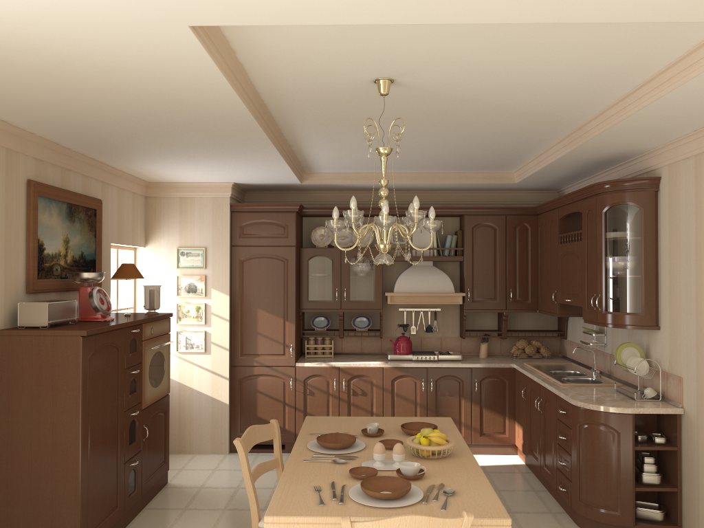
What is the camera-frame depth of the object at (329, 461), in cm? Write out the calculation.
Edges: (303, 459), (348, 461)
Real size parallel to the image plane: about 20.8 cm
Apparent size = sqrt((348 - 303)^2 + (461 - 459)^2) = 45 px
Focal length: about 610 px
Depth = focal length * real size / apparent size = 610 * 20.8 / 45 = 282.0 cm
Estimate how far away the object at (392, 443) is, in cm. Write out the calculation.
Edges: (380, 442), (403, 442)
Real size parallel to the image plane: about 11.8 cm
Apparent size = 403 - 380 = 23 px
Depth = focal length * real size / apparent size = 610 * 11.8 / 23 = 313.0 cm
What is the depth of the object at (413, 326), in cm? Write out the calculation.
Edges: (413, 309), (413, 334)
Real size parallel to the image plane: about 25.7 cm
Apparent size = 334 - 309 = 25 px
Depth = focal length * real size / apparent size = 610 * 25.7 / 25 = 627.1 cm
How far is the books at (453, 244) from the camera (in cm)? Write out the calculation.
Edges: (455, 234), (452, 256)
Real size parallel to the image plane: about 22.2 cm
Apparent size = sqrt((455 - 452)^2 + (256 - 234)^2) = 22 px
Depth = focal length * real size / apparent size = 610 * 22.2 / 22 = 615.5 cm
